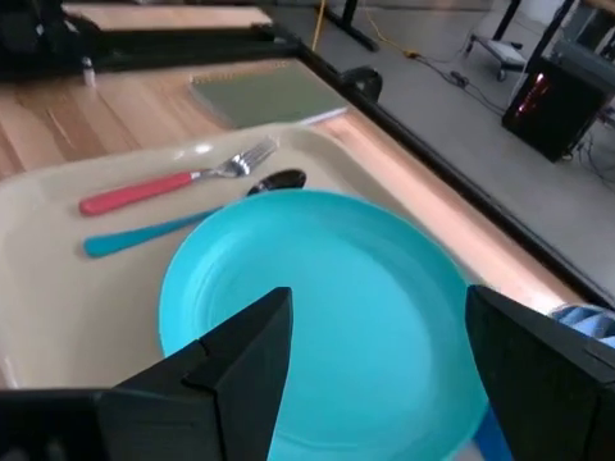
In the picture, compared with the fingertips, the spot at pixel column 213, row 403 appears lower.
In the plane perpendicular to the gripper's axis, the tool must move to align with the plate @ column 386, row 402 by 1.9 cm right and 16.7 cm down.
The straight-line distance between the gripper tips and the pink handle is 32.7 cm.
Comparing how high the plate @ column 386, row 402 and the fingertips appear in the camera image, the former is lower.
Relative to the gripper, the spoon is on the left.
